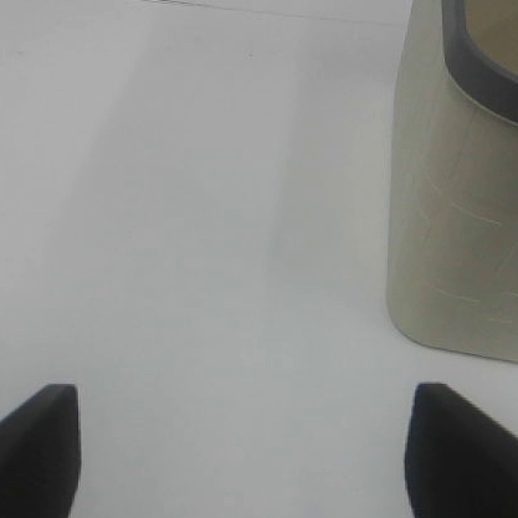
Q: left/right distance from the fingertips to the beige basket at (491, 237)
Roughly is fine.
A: It's 5 in right.
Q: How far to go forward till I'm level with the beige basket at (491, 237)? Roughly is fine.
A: Looks like 8 in.
